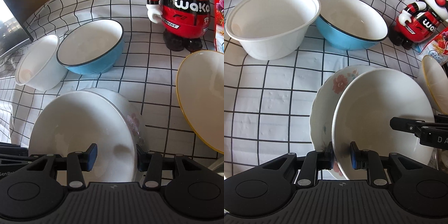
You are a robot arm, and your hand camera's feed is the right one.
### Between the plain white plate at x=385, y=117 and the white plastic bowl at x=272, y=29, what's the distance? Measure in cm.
26.5 centimetres.

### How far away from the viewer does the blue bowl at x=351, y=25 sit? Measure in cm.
23.9 centimetres.

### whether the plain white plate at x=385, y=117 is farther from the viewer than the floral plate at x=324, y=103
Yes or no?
Yes.

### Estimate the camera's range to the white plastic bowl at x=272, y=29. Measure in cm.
19.5 centimetres.

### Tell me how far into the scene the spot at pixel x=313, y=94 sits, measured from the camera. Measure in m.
0.198 metres.

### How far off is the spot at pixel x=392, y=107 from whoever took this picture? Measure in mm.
179 millimetres.

